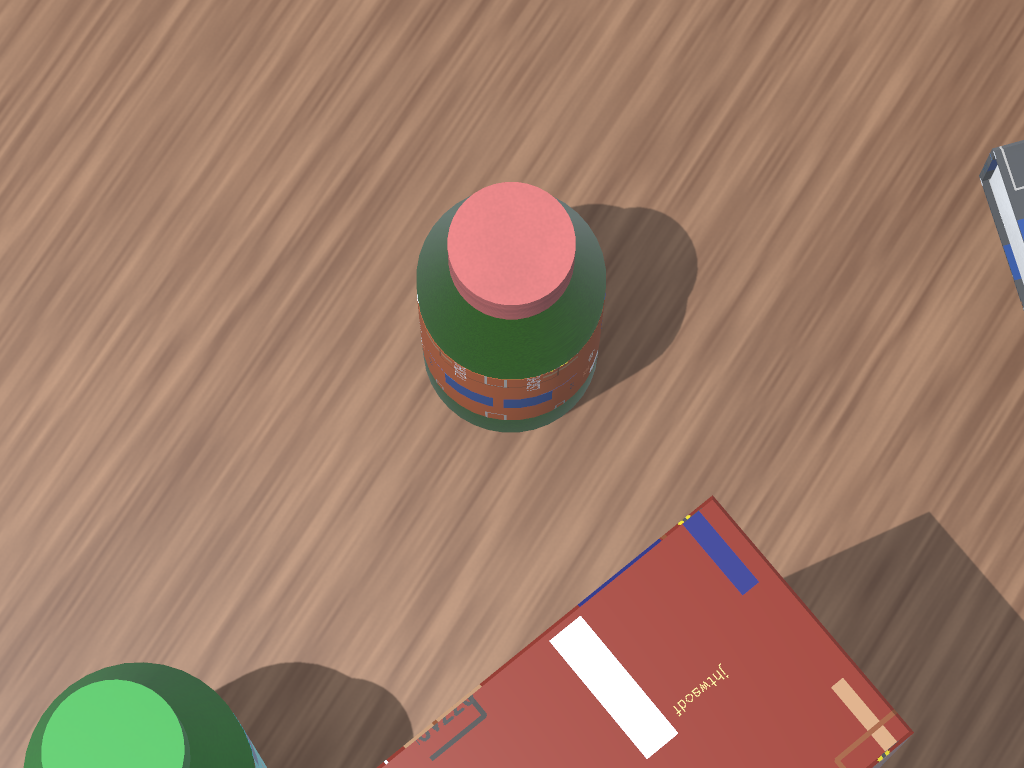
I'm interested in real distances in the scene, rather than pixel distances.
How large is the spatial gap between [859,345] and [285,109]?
0.166 m

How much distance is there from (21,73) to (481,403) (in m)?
0.161

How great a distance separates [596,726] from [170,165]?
26.7 centimetres

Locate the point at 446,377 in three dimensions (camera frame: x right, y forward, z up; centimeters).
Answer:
(-1.6, 79.9, 0.2)

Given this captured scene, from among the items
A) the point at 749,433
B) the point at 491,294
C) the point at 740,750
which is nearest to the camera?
the point at 740,750

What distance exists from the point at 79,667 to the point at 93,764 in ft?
0.508

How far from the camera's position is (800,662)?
642 millimetres

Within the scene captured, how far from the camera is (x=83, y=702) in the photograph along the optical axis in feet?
2.187

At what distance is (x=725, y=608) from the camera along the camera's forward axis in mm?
645

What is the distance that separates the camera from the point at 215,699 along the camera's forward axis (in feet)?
2.325

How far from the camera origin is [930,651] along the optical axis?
818 millimetres

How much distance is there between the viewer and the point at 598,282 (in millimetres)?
766

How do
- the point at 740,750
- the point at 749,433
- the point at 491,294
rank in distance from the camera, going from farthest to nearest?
the point at 749,433 > the point at 491,294 > the point at 740,750

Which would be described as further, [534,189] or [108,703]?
[534,189]

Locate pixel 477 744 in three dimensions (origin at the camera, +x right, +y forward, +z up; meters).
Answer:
(-0.007, 0.638, -0.073)

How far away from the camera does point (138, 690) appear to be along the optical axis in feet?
2.189

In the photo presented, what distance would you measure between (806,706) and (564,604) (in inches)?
7.32

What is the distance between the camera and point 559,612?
2.690ft

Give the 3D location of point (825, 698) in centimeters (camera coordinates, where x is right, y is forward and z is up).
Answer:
(6.3, 64.1, -6.4)

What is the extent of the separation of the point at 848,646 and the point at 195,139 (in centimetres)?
21.9

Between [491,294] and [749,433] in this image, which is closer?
[491,294]

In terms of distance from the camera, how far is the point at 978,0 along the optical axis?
0.860 meters
